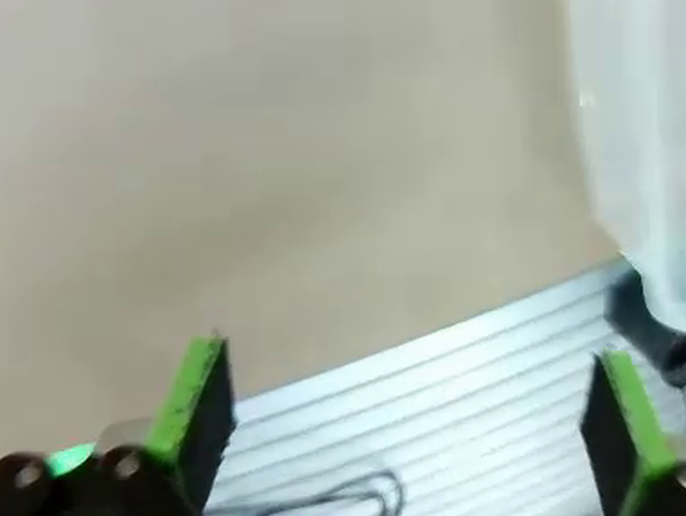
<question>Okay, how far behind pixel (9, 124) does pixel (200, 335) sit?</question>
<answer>2.9 inches.</answer>
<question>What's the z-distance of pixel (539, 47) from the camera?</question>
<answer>12.9 inches.</answer>
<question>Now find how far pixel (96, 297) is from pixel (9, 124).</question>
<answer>4.1 inches.</answer>
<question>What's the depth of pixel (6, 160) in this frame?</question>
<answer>11.6 inches.</answer>
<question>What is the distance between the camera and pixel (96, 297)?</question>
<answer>13.2 inches.</answer>
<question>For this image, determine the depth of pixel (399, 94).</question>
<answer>12.7 inches.</answer>
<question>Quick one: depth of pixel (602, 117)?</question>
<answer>13.1 inches.</answer>
